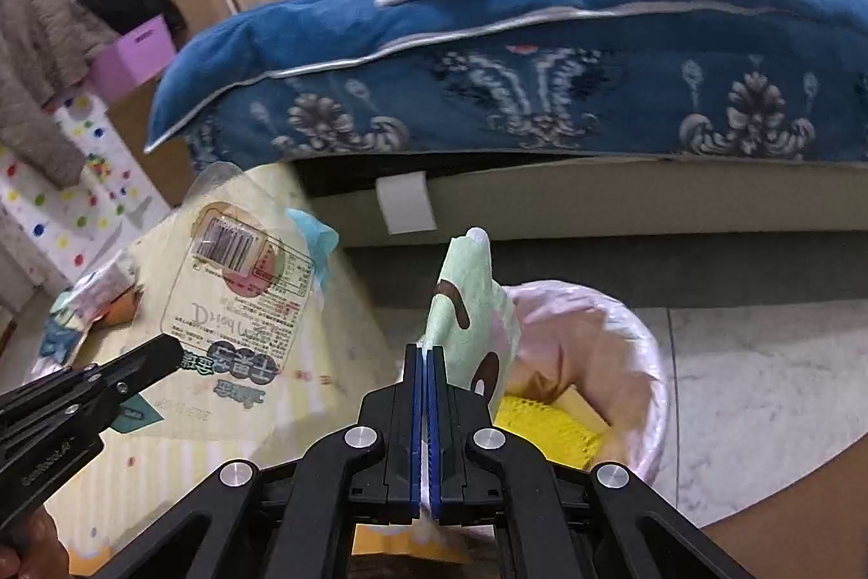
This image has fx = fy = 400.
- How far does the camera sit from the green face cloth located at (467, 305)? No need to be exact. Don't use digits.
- Fifteen centimetres.
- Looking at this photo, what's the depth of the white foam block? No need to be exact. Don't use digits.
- Sixty-two centimetres.
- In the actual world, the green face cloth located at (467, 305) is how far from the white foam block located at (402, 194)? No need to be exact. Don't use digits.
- Forty-nine centimetres.
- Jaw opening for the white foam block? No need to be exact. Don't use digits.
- Eight centimetres.
